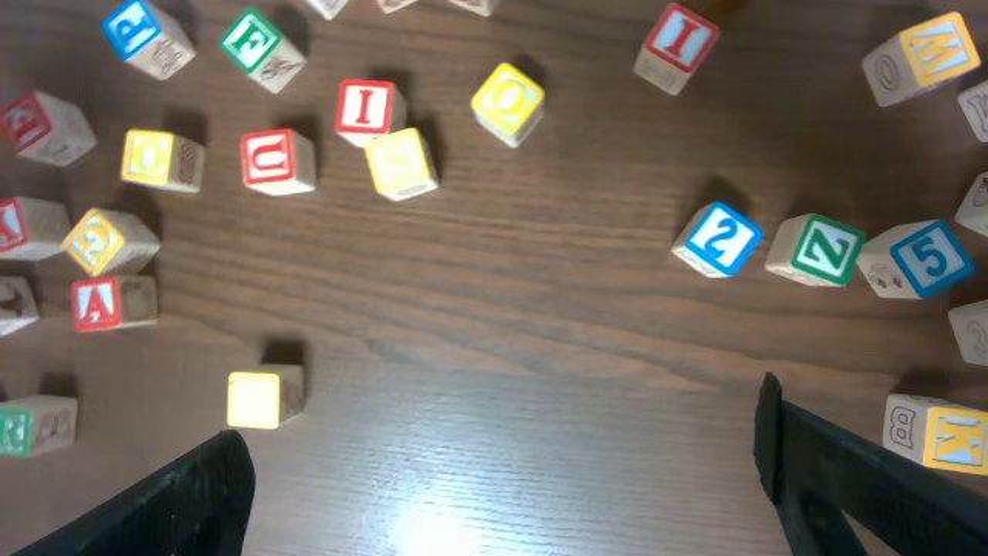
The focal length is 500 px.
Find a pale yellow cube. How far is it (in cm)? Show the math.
Location: (266, 388)
Opposite edges: (265, 365), (265, 428)
Size in the image = 428 - 365 = 63 px
Physical size ≈ 3.5 cm
Distance from the camera = focal length · physical size / size in the image = 500 · 3.5 / 63 = 27.8 cm
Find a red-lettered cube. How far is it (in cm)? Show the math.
Location: (275, 152)
Opposite edges: (243, 165), (316, 159)
Size in the image = √((316 - 243)² + (165 - 159)²) = 73 px
Physical size ≈ 4.0 cm
Distance from the camera = focal length · physical size / size in the image = 500 · 4.0 / 73 = 27.4 cm
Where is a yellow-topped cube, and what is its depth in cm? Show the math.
Location: (510, 99)
Opposite edges: (490, 130), (528, 79)
Size in the image = √((528 - 490)² + (130 - 79)²) = 64 px
Physical size ≈ 3.3 cm
Distance from the camera = focal length · physical size / size in the image = 500 · 3.3 / 64 = 25.8 cm
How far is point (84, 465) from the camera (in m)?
0.32
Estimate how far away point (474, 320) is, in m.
0.30
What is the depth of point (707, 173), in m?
0.29
